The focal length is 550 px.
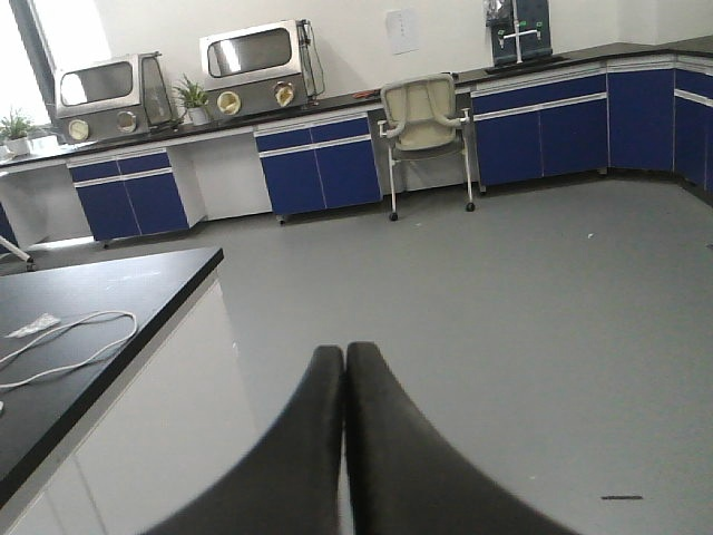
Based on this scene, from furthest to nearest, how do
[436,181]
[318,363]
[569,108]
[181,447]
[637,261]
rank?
[436,181], [569,108], [637,261], [181,447], [318,363]

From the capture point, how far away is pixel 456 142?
342.9 cm

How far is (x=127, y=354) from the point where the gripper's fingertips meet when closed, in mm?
712

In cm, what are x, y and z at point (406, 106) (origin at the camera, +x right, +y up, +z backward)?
(36.9, 81.7, -330.9)

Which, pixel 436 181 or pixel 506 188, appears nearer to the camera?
pixel 506 188

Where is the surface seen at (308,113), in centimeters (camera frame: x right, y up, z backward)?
(-24.1, 84.8, -361.0)

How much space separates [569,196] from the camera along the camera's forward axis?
332.6cm

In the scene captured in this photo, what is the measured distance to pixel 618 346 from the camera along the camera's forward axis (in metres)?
1.840

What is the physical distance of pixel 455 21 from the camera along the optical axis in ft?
12.944

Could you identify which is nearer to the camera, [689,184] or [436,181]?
[689,184]

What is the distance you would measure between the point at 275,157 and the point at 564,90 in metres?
1.866

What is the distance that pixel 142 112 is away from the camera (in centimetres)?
389.3

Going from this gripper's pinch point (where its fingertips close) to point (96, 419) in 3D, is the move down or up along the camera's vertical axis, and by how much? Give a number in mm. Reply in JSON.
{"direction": "down", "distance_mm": 191}

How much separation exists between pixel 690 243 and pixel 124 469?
99.02 inches

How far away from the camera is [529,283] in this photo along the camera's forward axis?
237.8 centimetres

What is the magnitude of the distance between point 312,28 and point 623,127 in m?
2.217

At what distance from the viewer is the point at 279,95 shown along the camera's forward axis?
12.151ft

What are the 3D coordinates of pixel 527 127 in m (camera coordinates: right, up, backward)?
(1.144, 0.717, -3.454)

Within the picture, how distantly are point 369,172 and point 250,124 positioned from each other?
33.89 inches

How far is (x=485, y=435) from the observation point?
1568 millimetres

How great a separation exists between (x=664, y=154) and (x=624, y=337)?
5.919 feet

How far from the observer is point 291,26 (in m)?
3.697

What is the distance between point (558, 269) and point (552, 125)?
1.339 meters

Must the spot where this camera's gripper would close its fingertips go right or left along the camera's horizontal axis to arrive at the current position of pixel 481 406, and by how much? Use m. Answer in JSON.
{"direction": "right", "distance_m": 0.419}

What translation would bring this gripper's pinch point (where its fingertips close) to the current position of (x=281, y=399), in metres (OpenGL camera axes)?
(-0.219, -0.515, -1.781)

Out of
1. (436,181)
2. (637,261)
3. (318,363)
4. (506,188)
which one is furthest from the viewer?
(436,181)

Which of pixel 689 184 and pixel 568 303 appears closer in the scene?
pixel 568 303
